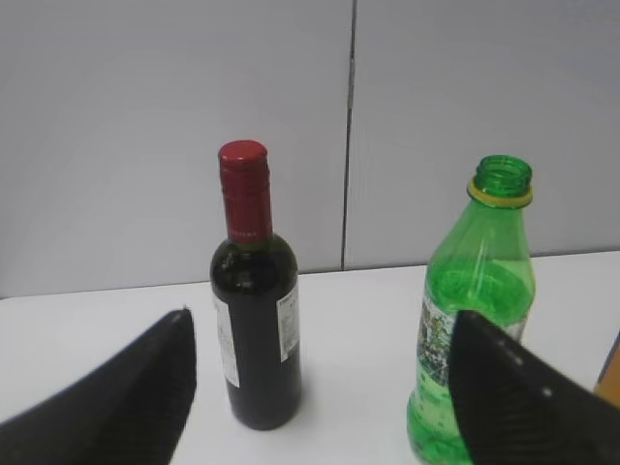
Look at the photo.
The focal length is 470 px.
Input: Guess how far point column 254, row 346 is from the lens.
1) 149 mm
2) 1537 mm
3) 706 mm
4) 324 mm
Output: 4)
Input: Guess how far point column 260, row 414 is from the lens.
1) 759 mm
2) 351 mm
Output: 2)
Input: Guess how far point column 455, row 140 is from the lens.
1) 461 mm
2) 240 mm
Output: 1)
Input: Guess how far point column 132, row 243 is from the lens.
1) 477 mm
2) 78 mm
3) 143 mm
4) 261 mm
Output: 1)
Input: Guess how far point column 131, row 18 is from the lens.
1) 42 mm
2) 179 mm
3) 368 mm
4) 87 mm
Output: 3)
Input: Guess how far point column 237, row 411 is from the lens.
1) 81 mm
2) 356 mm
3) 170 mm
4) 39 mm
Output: 2)
